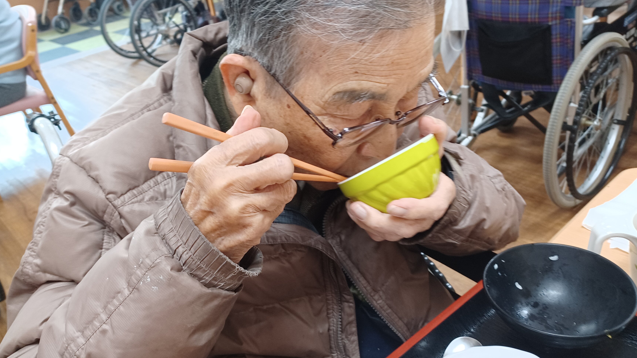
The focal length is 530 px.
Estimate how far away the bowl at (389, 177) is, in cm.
49.8
